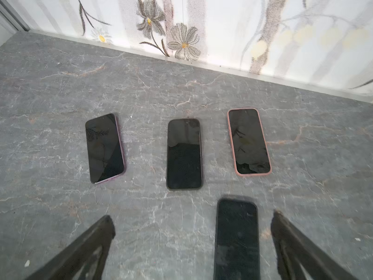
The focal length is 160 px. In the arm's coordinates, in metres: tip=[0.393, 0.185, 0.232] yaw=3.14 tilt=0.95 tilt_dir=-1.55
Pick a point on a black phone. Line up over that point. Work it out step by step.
Black phone: at (236, 237)
Going straight down, the gripper lands at: (194, 223)
Offset right in the image ~ 0.072 m
Offset up in the image ~ -0.020 m
Image right, in the arm's axes = (cos(yaw), sin(yaw)) = (cos(3.14), sin(3.14)) = (-1.000, 0.002)
Image up, in the arm's axes = (-sin(yaw), cos(yaw)) = (-0.002, -1.000)
Move = offset right * image right + offset up * image up = 0.072 * (-1.000, 0.002) + (-0.020) * (-0.002, -1.000) = (-0.072, 0.020) m
Goal = tip + move = (0.393, 0.185) + (-0.072, 0.020) = (0.321, 0.205) m
Length of the move = sqrt((-0.072)**2 + 0.020**2) = 0.075 m
Lined up before moving (within 0.02 m)? 0.075 >= 0.02, so no
